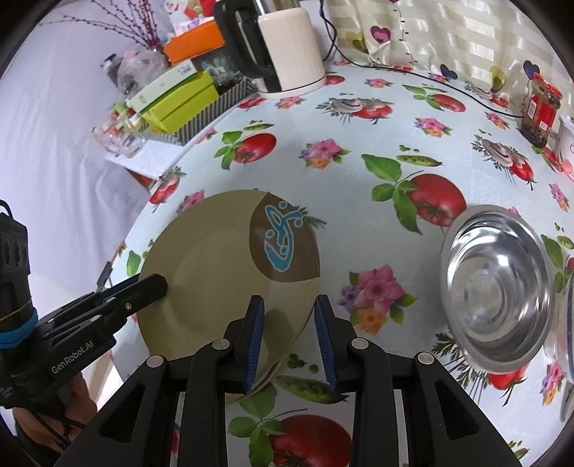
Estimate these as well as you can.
Which is the more faraway one, the spot at column 118, row 155 or the spot at column 287, row 429? spot at column 118, row 155
In this picture, how far from the camera is the spot at column 377, row 200, in centimetres? Just the number. 19.8
How far into the scene is the spot at column 176, row 105, counting from the camera, in centimetres? Just the number. 34.3
In this picture, how far from the camera is the spot at column 104, row 200, in centimetres? Just the number. 76.7
